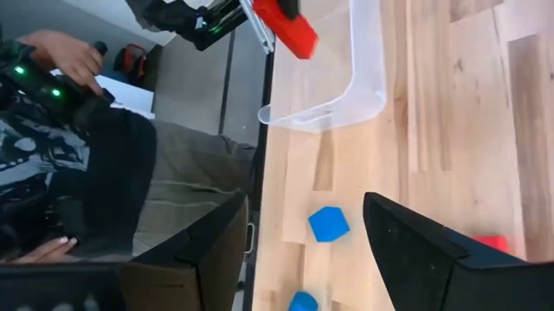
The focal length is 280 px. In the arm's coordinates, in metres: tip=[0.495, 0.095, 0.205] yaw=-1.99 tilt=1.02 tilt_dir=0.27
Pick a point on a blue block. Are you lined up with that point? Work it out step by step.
Blue block: at (327, 220)
Going straight down, the gripper lands at: (463, 235)
Error right in the image ≈ -0.127 m
Error up in the image ≈ 0.023 m
Image right, in the arm's axes = (cos(yaw), sin(yaw)) = (cos(-1.99), sin(-1.99)) = (-0.407, -0.913)
Image up, in the arm's axes = (-sin(yaw), cos(yaw)) = (0.913, -0.407)
Move = error right × image right + error up × image up = -0.127 × (-0.407, -0.913) + 0.023 × (0.913, -0.407) = (0.073, 0.107) m
Target = tip + move = (0.495, 0.095) + (0.073, 0.107) = (0.568, 0.202) m
Length of the move = √(0.073² + 0.107²) = 0.130 m
Lined up (within 0.02 m)? 0.130 ≥ 0.02, so no
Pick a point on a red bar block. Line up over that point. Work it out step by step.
Red bar block: at (295, 33)
Going straight down, the gripper lands at: (463, 235)
Error right in the image ≈ -0.053 m
Error up in the image ≈ 0.157 m
Image right, in the arm's axes = (cos(yaw), sin(yaw)) = (cos(-1.99), sin(-1.99)) = (-0.407, -0.913)
Image up, in the arm's axes = (-sin(yaw), cos(yaw)) = (0.913, -0.407)
Move = error right × image right + error up × image up = -0.053 × (-0.407, -0.913) + 0.157 × (0.913, -0.407) = (0.165, -0.016) m
Target = tip + move = (0.495, 0.095) + (0.165, -0.016) = (0.660, 0.079) m
Length of the move = √(0.165² + (-0.016)²) = 0.166 m
Lined up before the move (within 0.02 m)? 0.166 ≥ 0.02, so no
